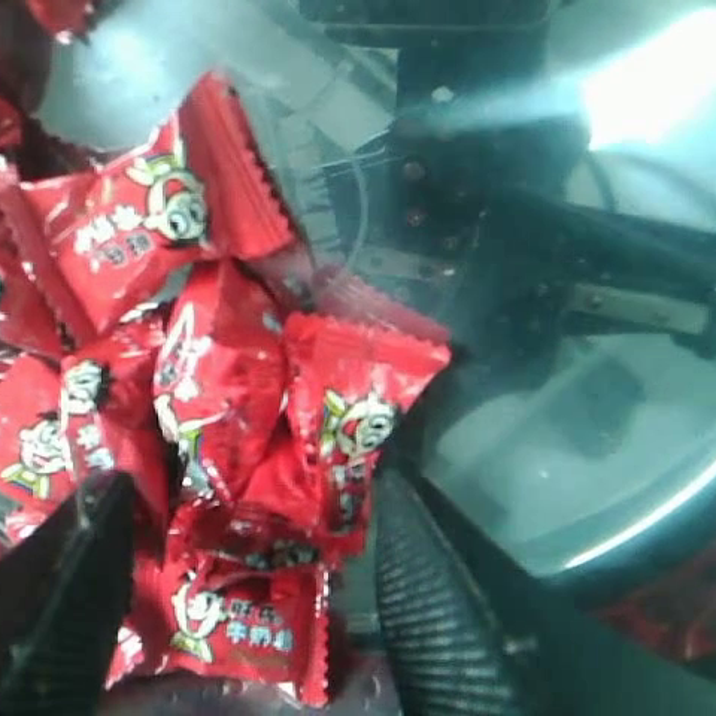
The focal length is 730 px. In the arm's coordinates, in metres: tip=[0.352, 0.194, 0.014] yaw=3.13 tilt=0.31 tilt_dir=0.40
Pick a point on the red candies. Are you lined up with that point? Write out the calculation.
Red candies: pixel (191, 373)
Going straight down, the gripper lands at: (259, 519)
Offset right in the picture ≈ -0.012 m
Offset up in the picture ≈ 0.024 m
Picture right, in the arm's axes = (cos(yaw), sin(yaw)) = (cos(3.13), sin(3.13)) = (-1.000, 0.012)
Picture up, in the arm's axes = (-sin(yaw), cos(yaw)) = (-0.012, -1.000)
Move = offset right × picture right + offset up × picture up = -0.012 × (-1.000, 0.012) + 0.024 × (-0.012, -1.000) = (0.012, -0.024) m
Goal = tip + move = (0.352, 0.194) + (0.012, -0.024) = (0.364, 0.170) m
Length of the move = √(0.012² + (-0.024)²) = 0.027 m
Lined up (within 0.02 m)? 0.027 ≥ 0.02, so no
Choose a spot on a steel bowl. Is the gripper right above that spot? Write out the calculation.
Steel bowl: pixel (533, 442)
Going straight down, the gripper lands at: (259, 519)
Offset right in the picture ≈ 0.043 m
Offset up in the picture ≈ 0.007 m
Picture right, in the arm's axes = (cos(yaw), sin(yaw)) = (cos(3.13), sin(3.13)) = (-1.000, 0.012)
Picture up, in the arm's axes = (-sin(yaw), cos(yaw)) = (-0.012, -1.000)
Move = offset right × picture right + offset up × picture up = 0.043 × (-1.000, 0.012) + 0.007 × (-0.012, -1.000) = (-0.043, -0.006) m
Goal = tip + move = (0.352, 0.194) + (-0.043, -0.006) = (0.309, 0.188) m
Length of the move = √((-0.043)² + (-0.006)²) = 0.043 m
Lined up (within 0.02 m)? 0.043 ≥ 0.02, so no
